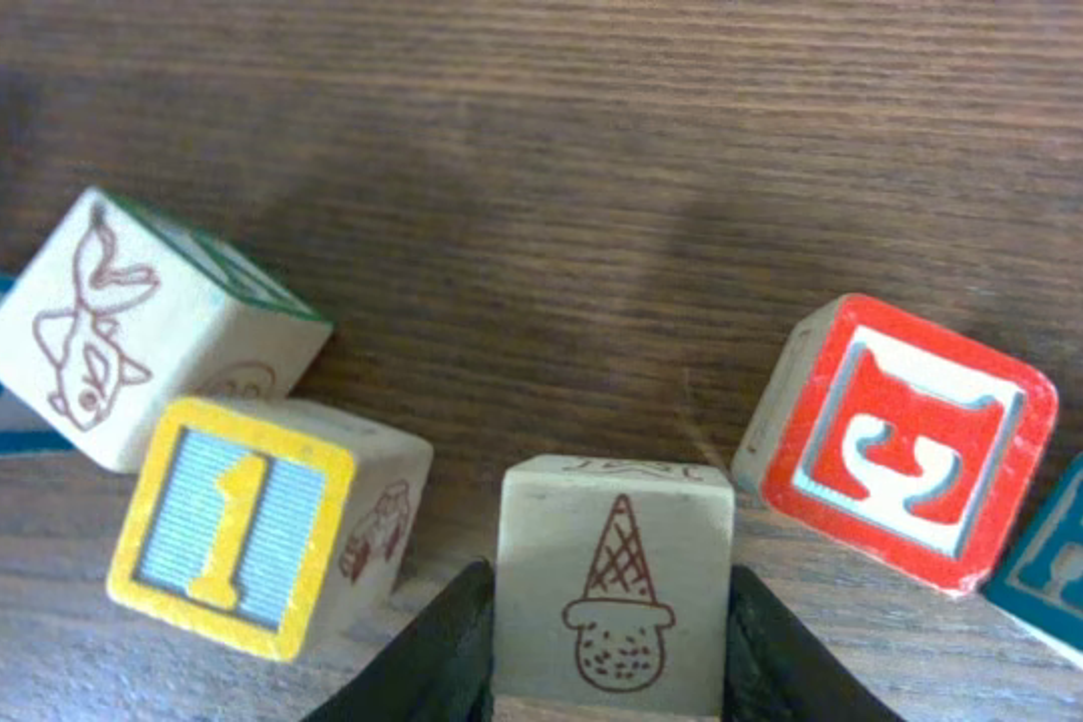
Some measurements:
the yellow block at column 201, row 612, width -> Best guess: 28 millimetres.
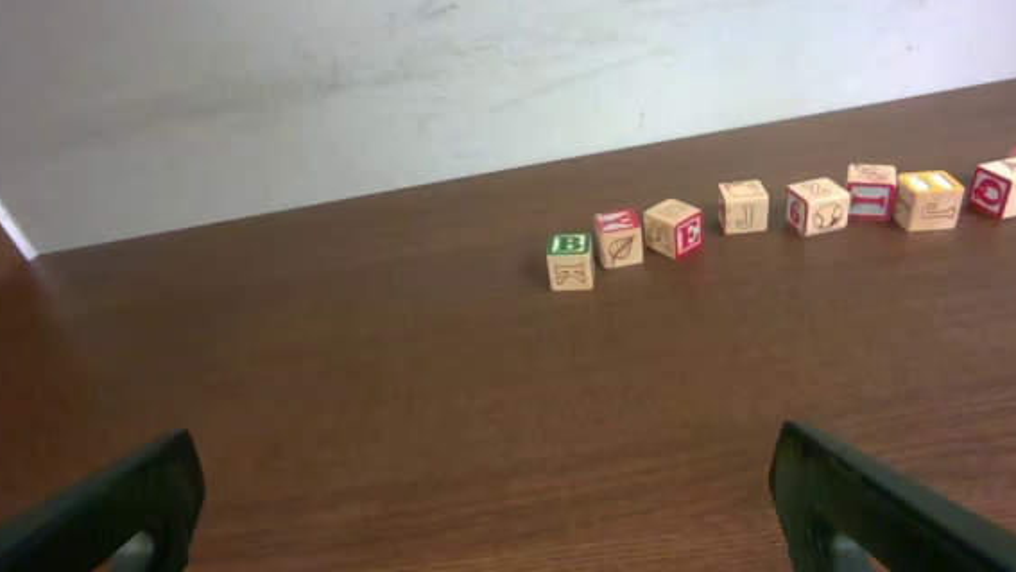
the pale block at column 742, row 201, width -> Best guess: 34 millimetres.
